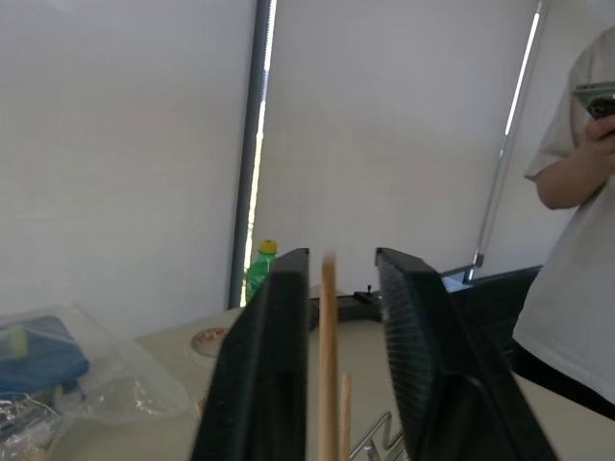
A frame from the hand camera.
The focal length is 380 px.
Q1. Do you have the person in sight? Yes or no?
A1. Yes.

Q2. Tell me the distance from the viewpoint to the spot at pixel <258, 18>. Use millimetres. Roughly is fine.
A2. 818mm.

